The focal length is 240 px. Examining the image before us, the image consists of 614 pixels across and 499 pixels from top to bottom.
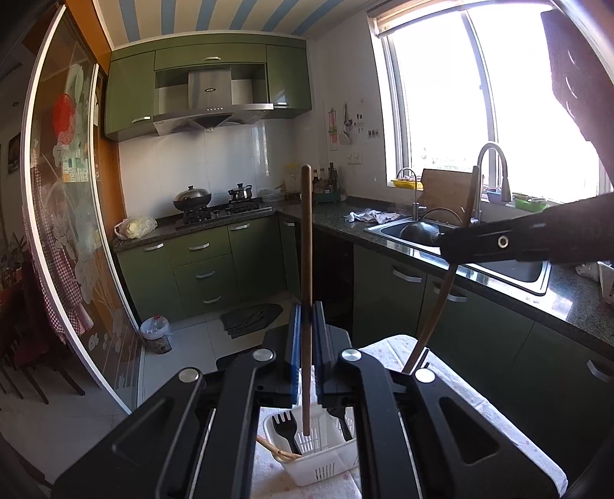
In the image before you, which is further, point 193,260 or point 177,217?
point 177,217

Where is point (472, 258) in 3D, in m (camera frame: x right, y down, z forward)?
(0.081, 0.003, 0.093)

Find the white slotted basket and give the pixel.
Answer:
[326,466]

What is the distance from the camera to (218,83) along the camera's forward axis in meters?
1.482

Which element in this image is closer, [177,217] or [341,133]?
[341,133]

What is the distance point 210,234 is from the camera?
1598mm

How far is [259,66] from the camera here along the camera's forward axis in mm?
1557

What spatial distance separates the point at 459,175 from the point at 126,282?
223.9 cm

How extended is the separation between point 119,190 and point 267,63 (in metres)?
1.688

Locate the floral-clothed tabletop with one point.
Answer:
[461,388]

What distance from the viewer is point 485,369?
1.709 ft

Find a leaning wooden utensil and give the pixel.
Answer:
(277, 451)

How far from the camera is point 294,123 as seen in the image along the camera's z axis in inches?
85.12

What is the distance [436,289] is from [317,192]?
4.551 ft

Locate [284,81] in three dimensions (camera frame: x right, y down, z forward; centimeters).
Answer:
(-17.1, -145.9, 165.3)

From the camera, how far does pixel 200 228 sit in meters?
1.552

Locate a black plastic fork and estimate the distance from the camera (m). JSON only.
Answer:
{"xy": [283, 424], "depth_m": 0.213}

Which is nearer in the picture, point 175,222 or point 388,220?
point 388,220

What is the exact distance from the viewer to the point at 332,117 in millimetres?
1740

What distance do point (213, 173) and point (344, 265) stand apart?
5.067 ft

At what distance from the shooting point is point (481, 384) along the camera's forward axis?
0.531 meters
